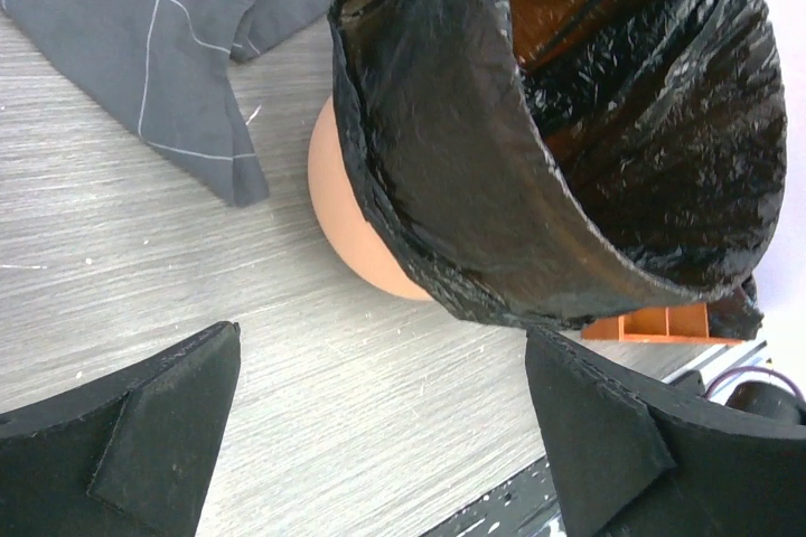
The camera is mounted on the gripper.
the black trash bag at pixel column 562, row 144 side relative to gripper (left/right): Right
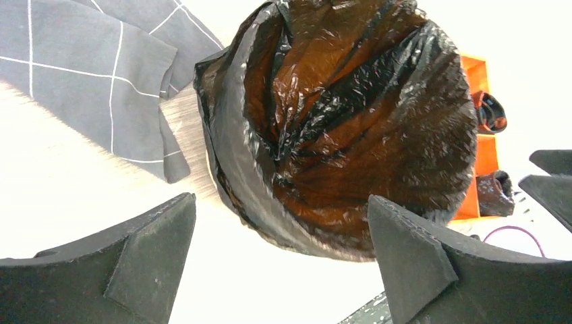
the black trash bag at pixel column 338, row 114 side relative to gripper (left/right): Right
